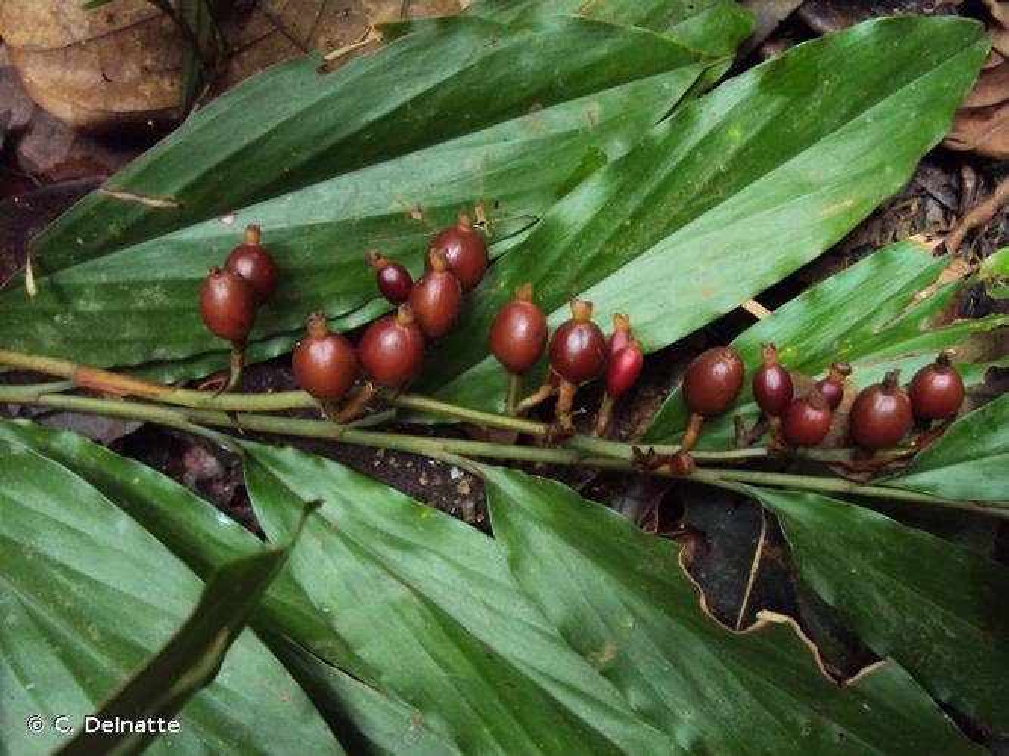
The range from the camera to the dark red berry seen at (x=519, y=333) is 31 cm.
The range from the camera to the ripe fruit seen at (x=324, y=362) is 30 cm.
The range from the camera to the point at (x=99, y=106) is 36 cm.
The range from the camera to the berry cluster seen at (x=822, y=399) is 31 cm.
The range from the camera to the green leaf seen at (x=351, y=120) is 33 cm.
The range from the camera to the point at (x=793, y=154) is 33 cm.
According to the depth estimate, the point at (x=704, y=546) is 35 cm from the camera.
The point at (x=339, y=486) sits 34 cm from the camera.
